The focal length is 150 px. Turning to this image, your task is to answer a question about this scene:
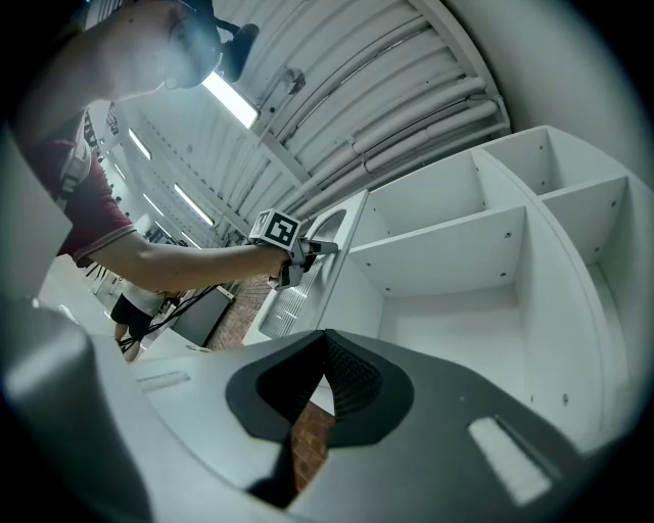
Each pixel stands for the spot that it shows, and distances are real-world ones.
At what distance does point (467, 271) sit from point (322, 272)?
35.1 centimetres

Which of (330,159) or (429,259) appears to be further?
(330,159)

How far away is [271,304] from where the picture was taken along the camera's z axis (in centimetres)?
48.2

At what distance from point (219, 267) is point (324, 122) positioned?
159.0cm

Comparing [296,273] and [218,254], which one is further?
[296,273]

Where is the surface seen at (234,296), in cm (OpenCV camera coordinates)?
(-146.1, 61.1, 217.5)

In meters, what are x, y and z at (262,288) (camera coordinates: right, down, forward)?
(-0.738, 0.347, 1.647)

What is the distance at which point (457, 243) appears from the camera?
25.2 centimetres

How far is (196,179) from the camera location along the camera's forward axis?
2291 millimetres

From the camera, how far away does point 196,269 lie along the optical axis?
0.222 metres

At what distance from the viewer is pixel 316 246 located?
0.344 m

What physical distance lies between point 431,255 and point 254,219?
299.7cm

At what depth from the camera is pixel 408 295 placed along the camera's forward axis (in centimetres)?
44.5

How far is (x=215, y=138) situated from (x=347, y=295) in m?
2.695

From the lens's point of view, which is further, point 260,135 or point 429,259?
point 260,135

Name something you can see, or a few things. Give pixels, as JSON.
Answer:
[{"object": "door", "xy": [306, 291]}]

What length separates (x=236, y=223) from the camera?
2.820m

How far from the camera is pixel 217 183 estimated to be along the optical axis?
2.287 metres
